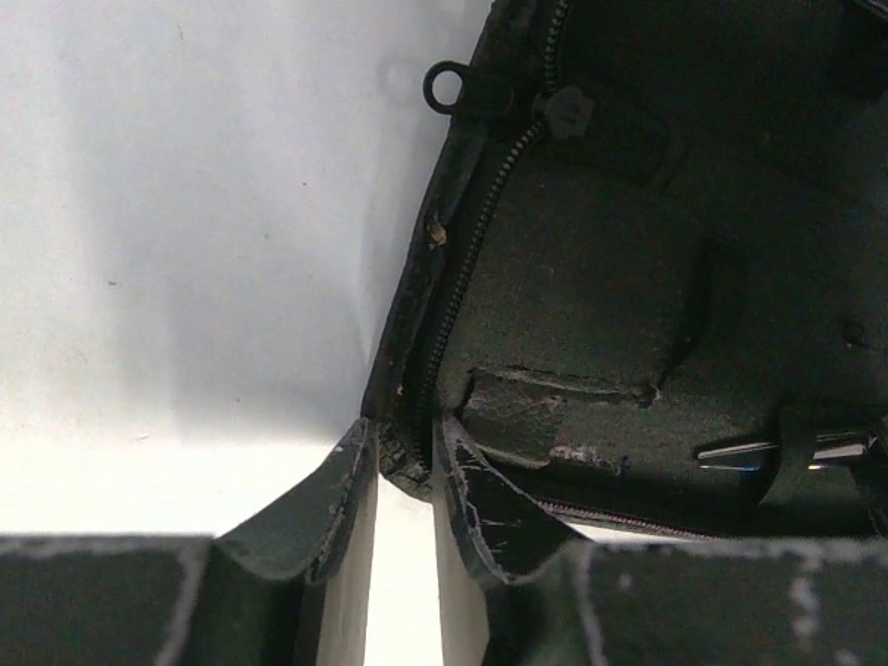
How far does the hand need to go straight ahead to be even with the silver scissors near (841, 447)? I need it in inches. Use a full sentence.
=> The approach-axis offset between the TCP and the silver scissors near (841, 447) is 0.9 inches.
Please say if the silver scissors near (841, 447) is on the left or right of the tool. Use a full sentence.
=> The lateral correction needed for the silver scissors near (841, 447) is to the right.
